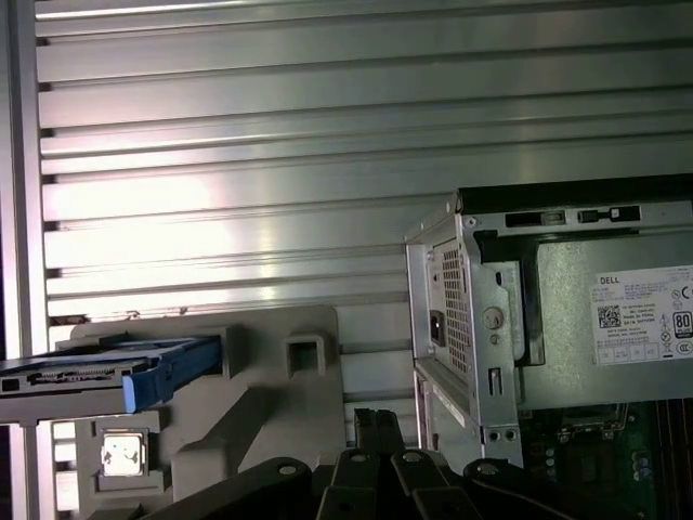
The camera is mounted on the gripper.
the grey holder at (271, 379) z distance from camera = 347 mm
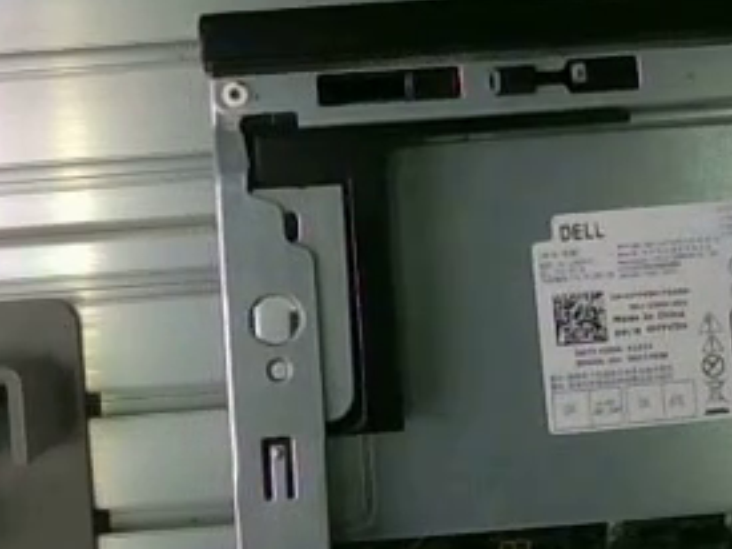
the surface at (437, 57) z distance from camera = 196 mm
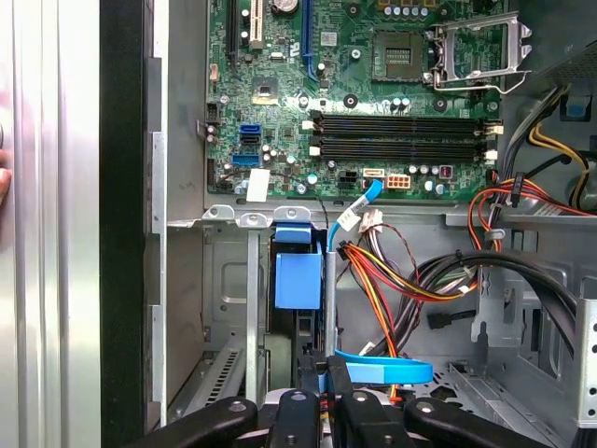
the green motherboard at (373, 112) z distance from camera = 305 mm
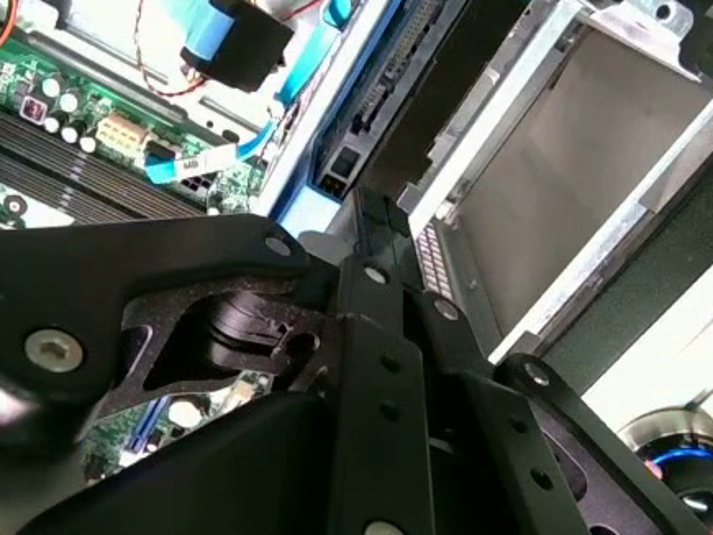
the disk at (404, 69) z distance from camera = 161 mm
